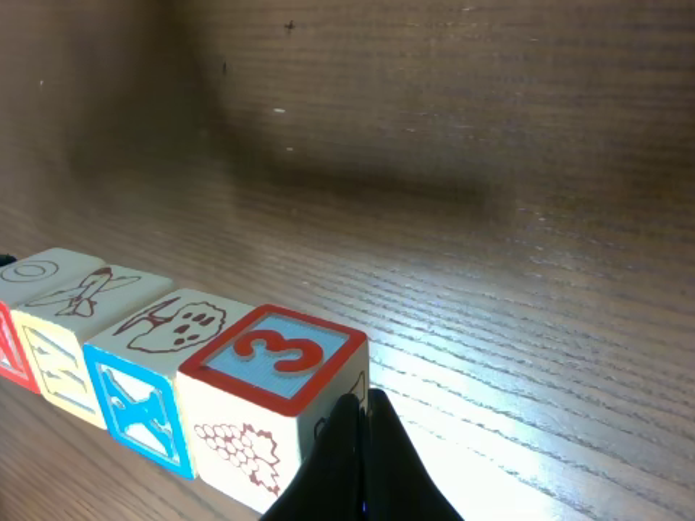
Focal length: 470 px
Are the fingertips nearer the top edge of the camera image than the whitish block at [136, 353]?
No.

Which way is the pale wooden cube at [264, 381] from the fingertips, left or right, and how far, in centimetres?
1.6 centimetres to the left.

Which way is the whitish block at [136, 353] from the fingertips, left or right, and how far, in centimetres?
4.7 centimetres to the left.

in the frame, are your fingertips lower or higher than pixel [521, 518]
The fingertips are higher in the frame.

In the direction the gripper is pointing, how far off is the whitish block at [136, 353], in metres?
It's 0.013 metres.

